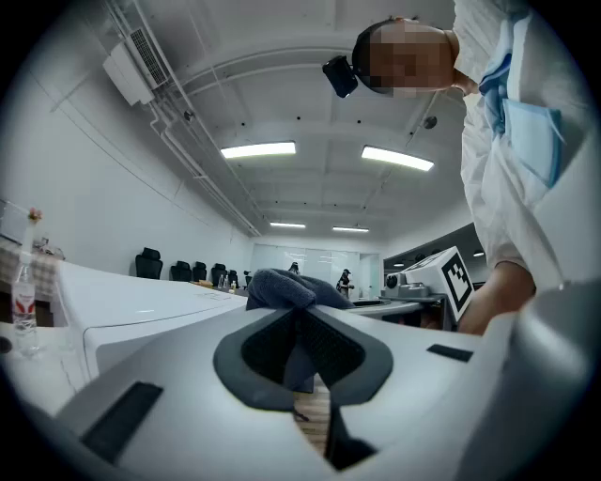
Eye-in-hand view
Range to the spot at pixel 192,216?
~2.80 m.
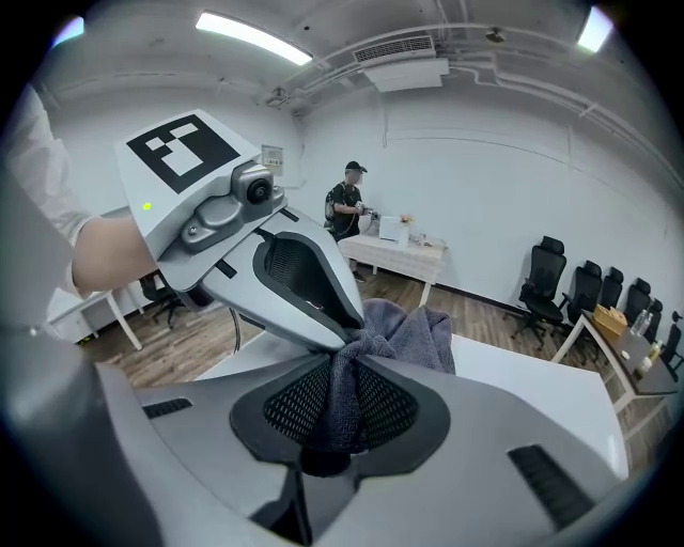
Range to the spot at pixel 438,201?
~1.89 m.
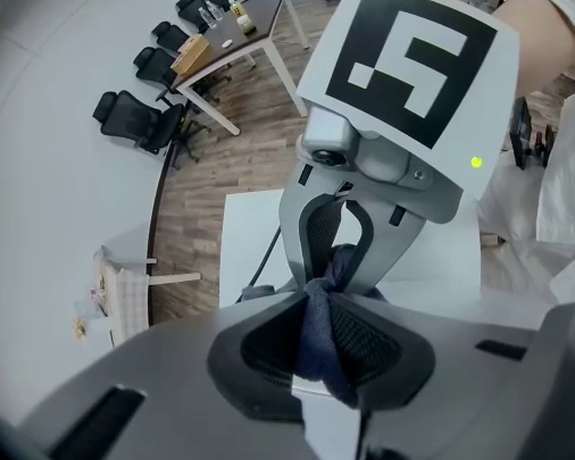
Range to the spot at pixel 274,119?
~1.39 m.
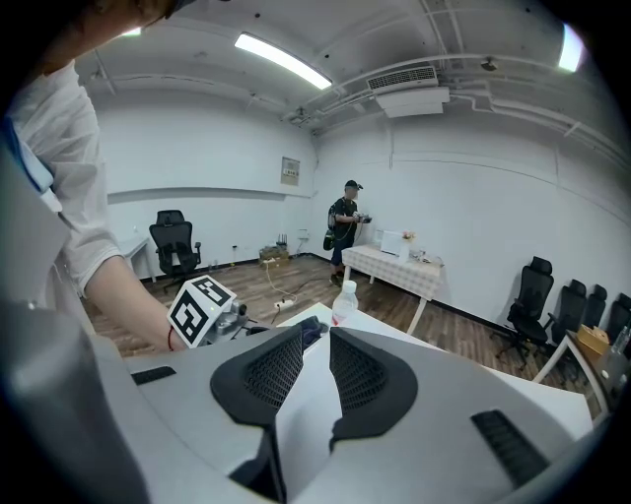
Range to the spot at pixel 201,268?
~2.23 m.
